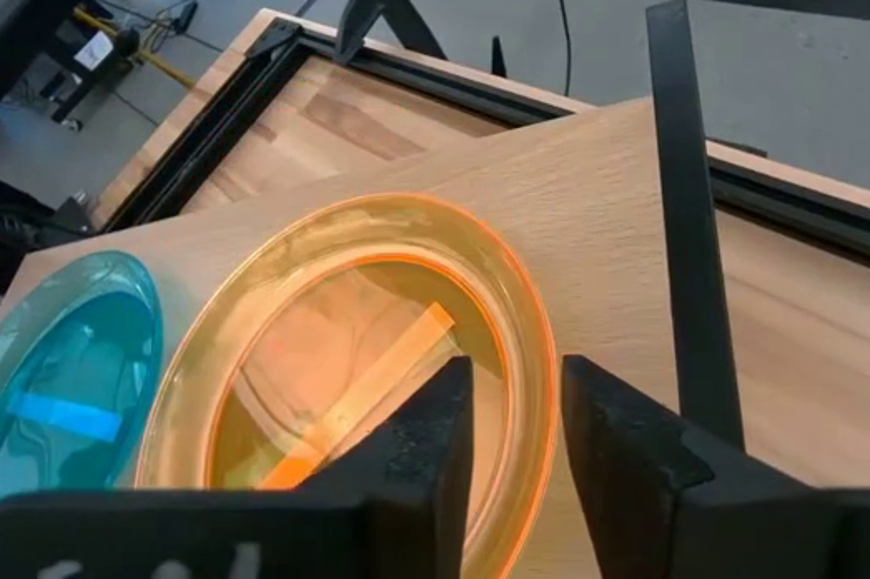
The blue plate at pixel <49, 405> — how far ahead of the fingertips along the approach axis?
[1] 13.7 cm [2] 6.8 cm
[1]
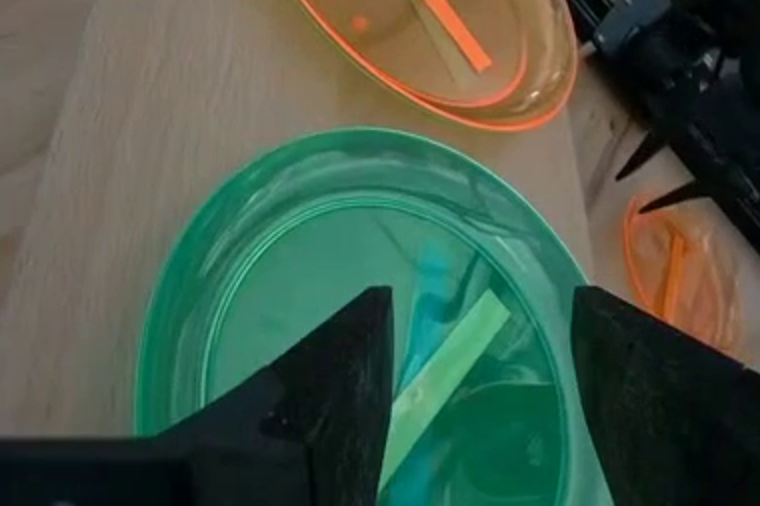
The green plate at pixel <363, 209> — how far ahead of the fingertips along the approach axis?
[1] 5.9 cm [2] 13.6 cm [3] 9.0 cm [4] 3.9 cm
[3]
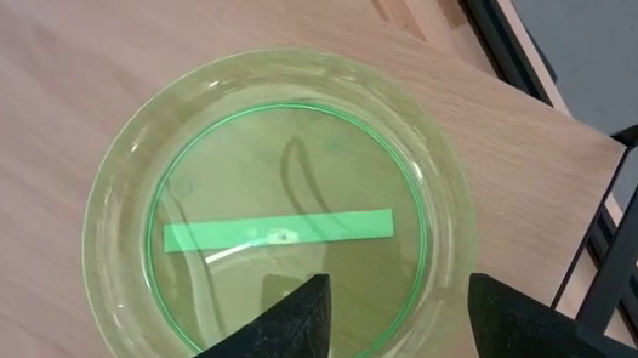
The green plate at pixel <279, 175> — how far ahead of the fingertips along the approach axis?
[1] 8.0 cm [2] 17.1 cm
[1]
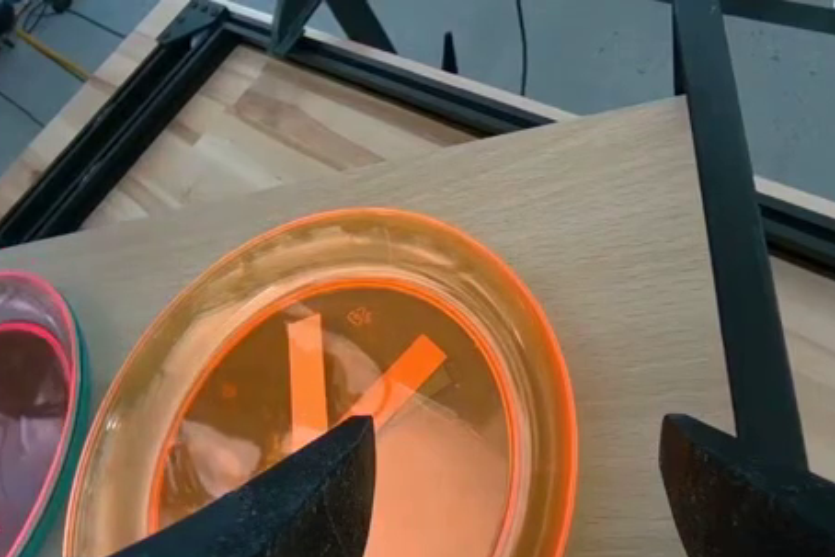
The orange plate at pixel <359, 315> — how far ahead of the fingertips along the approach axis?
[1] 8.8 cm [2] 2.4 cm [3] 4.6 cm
[1]
